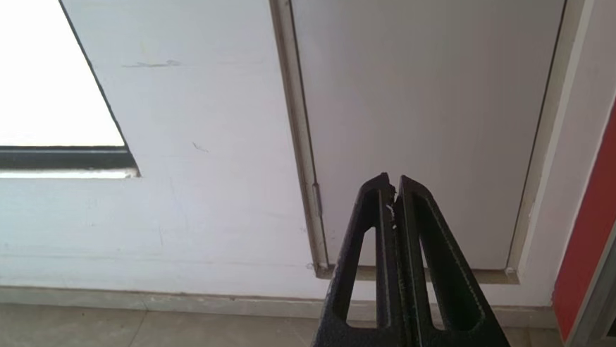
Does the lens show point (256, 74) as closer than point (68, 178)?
Yes

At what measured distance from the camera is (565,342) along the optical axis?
1058 mm

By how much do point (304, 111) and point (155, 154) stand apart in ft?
1.290

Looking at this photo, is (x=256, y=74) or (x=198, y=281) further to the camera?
(x=198, y=281)

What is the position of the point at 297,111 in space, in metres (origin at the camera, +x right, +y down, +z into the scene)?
(-0.022, -0.139, 1.055)

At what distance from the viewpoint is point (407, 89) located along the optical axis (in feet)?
3.193

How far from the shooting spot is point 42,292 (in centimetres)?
162.7

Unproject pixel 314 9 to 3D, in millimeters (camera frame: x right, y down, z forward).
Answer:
(15, -313, 915)

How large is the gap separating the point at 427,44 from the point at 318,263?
2.287 feet

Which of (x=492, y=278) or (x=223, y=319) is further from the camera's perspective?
(x=223, y=319)

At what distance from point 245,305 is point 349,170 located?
0.620m

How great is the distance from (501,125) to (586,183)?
23.7 centimetres

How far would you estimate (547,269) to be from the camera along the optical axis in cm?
115.0

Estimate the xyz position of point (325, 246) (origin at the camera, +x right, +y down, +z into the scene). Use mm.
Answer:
(50, 207, 1304)

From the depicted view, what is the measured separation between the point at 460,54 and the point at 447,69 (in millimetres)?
38

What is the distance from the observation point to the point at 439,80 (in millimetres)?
947

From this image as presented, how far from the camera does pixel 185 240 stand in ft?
4.400

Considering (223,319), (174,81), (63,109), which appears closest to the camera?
(174,81)

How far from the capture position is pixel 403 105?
3.270 ft

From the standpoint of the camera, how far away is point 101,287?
1.564 m

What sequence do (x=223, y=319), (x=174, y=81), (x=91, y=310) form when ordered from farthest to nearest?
(x=91, y=310)
(x=223, y=319)
(x=174, y=81)

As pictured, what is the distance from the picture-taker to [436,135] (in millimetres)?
1023

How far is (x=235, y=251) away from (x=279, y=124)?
0.460 metres
